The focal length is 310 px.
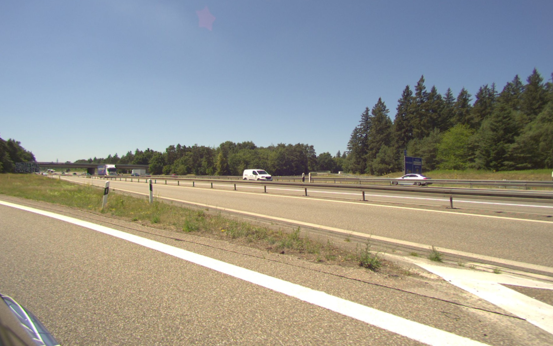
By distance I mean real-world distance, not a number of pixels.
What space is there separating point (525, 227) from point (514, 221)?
0.87 metres

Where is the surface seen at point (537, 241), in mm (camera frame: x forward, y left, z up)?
(6092, -5103, -1299)

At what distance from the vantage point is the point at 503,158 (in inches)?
2935

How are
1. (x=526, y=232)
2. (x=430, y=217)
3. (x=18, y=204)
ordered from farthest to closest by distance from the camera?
1. (x=18, y=204)
2. (x=430, y=217)
3. (x=526, y=232)

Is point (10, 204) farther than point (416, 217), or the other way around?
point (10, 204)

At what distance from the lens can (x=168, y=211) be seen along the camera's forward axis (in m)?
9.67

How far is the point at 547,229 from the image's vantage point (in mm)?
7385

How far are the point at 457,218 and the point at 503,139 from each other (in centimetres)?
8170

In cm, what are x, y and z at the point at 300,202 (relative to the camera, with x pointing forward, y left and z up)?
(1420, -113, -133)

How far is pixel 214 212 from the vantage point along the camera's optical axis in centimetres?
1085

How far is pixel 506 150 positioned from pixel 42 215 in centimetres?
8849

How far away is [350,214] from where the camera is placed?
389 inches

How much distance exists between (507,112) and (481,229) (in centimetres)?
8834

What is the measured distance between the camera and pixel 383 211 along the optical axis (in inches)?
416

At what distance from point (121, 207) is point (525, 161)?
286ft

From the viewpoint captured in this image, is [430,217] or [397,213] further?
[397,213]

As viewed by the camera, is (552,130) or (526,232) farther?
(552,130)

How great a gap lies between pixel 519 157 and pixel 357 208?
78.8 m

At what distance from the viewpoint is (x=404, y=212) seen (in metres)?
10.5

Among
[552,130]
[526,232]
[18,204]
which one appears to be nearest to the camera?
[526,232]

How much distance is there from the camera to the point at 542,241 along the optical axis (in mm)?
6104

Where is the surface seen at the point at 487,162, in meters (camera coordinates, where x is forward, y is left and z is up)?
(77.21, -52.59, 2.56)

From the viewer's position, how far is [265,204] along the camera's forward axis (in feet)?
44.1
